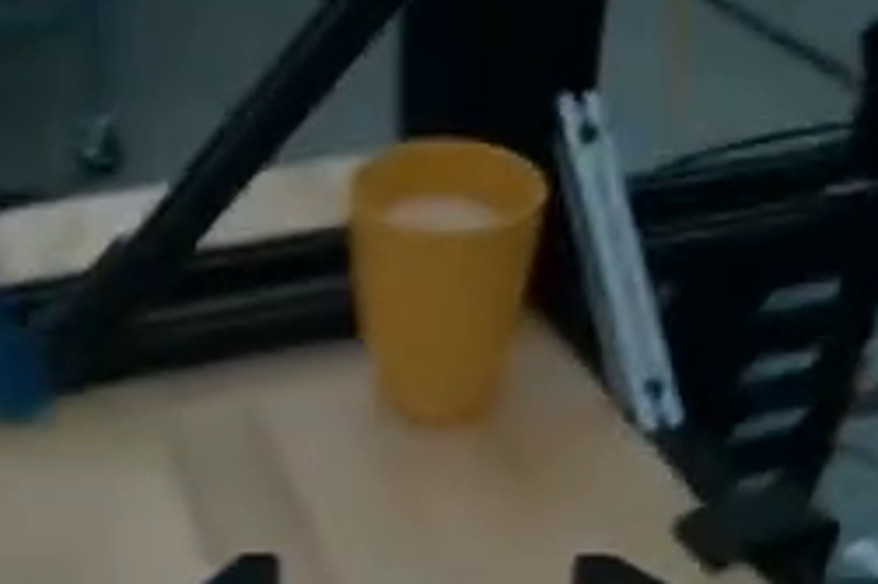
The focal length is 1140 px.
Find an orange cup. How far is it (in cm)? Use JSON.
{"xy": [449, 197], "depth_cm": 48.3}
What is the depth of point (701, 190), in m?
0.630
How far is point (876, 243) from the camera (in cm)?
62.9
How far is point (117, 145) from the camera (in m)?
2.538
